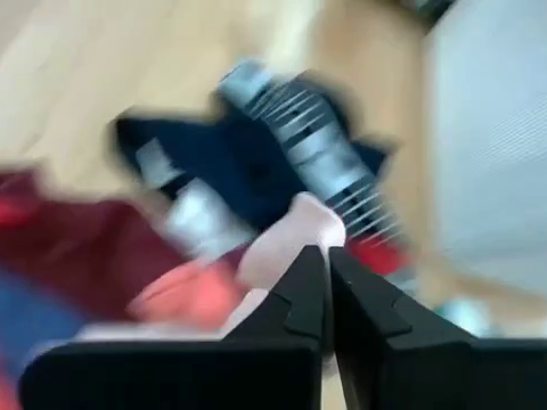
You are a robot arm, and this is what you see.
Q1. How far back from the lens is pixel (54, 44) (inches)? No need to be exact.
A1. 12 in, roughly.

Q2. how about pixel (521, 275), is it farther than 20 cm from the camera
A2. Yes

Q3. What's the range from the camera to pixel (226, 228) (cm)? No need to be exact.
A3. The camera is 25 cm from pixel (226, 228).

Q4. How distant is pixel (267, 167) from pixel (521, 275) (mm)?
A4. About 263 mm, straight-line.

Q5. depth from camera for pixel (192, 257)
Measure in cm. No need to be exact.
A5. Pixel (192, 257) sits about 24 cm away.

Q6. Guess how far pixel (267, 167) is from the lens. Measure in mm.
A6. That's 277 mm.

